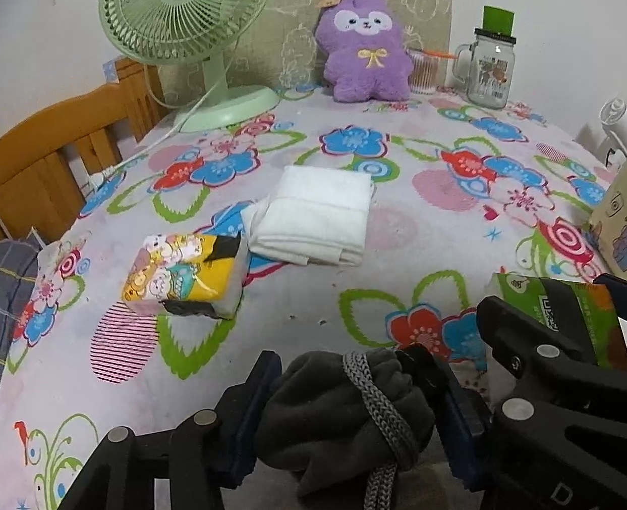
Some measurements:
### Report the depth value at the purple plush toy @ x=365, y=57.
About 0.390 m

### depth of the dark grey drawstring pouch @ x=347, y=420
About 0.079 m

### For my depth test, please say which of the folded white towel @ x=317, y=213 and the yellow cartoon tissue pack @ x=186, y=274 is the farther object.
The folded white towel

